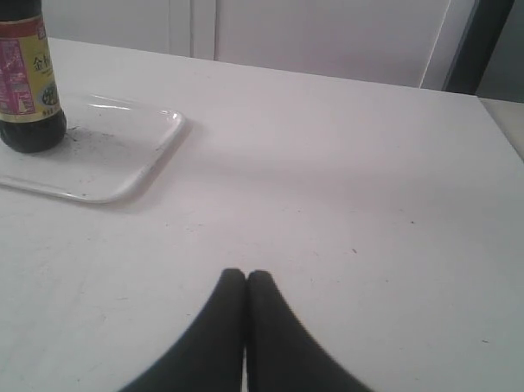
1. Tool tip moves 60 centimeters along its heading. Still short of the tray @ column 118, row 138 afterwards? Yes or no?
no
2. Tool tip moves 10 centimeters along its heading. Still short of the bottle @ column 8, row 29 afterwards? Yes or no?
yes
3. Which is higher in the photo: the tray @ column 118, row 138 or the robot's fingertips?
the tray @ column 118, row 138
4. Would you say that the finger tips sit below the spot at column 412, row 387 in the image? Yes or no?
no
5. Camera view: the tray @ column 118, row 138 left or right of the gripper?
left
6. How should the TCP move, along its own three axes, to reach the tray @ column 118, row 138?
0.138 meters to the left, 0.040 meters down, 0.365 meters forward
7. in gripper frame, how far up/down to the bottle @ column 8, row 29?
0.072 meters up
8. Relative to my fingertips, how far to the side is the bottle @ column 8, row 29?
0.198 meters to the left
